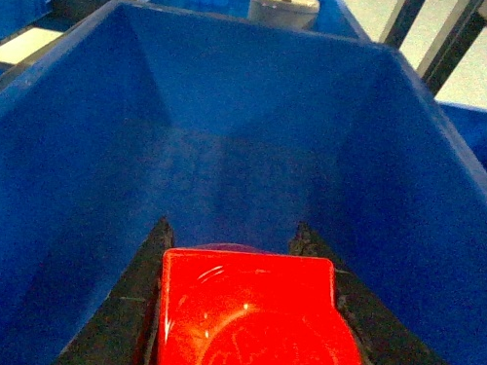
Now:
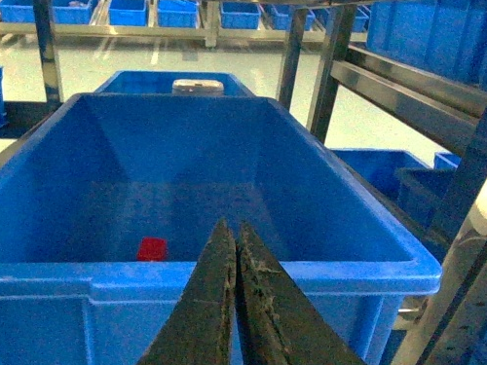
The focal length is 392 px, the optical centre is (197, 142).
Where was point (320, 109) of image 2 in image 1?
[446, 54]
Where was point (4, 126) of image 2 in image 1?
[46, 15]
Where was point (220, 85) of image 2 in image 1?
[315, 4]
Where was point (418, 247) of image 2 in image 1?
out of view
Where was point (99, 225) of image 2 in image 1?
[121, 191]
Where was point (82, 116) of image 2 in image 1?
[116, 36]
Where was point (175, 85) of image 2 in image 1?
out of view
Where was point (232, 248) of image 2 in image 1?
on the gripper
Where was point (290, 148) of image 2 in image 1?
[419, 150]
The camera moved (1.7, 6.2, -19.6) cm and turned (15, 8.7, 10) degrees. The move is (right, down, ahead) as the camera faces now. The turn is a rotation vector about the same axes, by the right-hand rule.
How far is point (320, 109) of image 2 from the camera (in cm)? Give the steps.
Match in image 1: (446, 54)
Lens distortion: small
Corrected for the turn = (446, 54) rotated by (-15, -8.7, -10) degrees = (355, 128)
Disparity in x = 355 - 320 = 35 px
Pixels from centre = 355 - 197 = 158 px
Depth = (focal length * move right - pixels from centre * move ahead) / disparity = (392 * 1.7 - 158 * (-19.6)) / 35 = (666.4 - (-3096.8)) / 35 = 3763.2 / 35 = 107.5 cm
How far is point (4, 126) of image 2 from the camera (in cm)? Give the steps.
Match in image 1: (46, 15)
Lens distortion: small
Corrected for the turn = (46, 15) rotated by (-15, -8.7, -10) degrees = (-31, 150)
Disparity in x = -31 - 4 = -35 px
Pixels from centre = -31 - 197 = -228 px
Depth = (focal length * move right - pixels from centre * move ahead) / disparity = (392 * 1.7 - (-228) * (-19.6)) / (-35) = (666.4 - 4468.8) / (-35) = -3802.4 / (-35) = 108.6 cm
